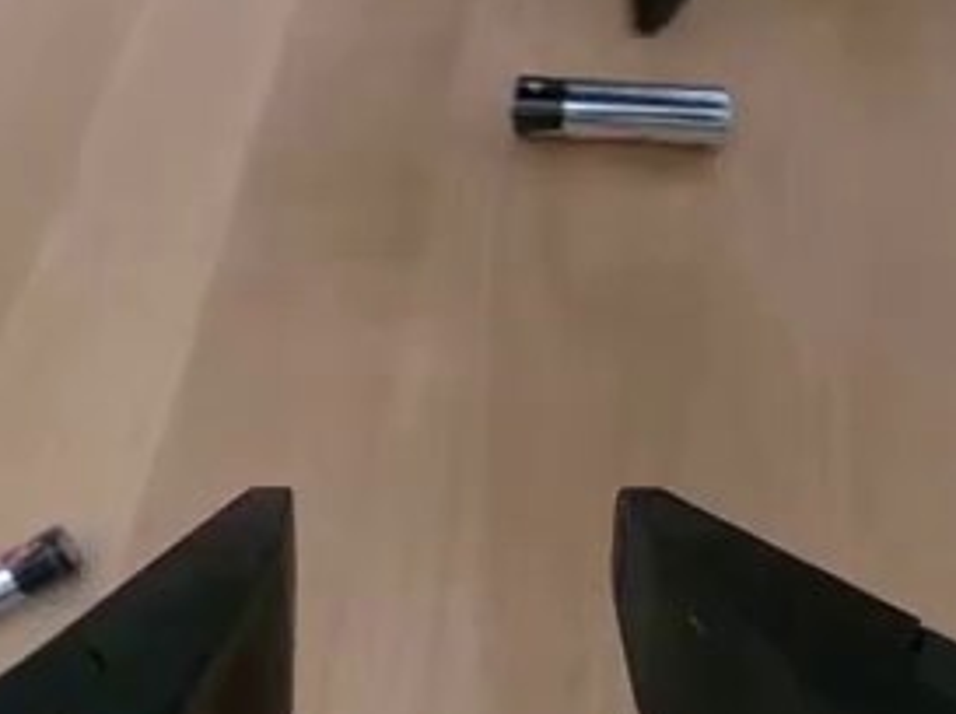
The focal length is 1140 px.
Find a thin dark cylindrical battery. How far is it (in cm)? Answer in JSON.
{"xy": [558, 106], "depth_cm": 26.5}
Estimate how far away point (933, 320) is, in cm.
23.4
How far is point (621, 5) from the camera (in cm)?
29.4
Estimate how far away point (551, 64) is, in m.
0.286
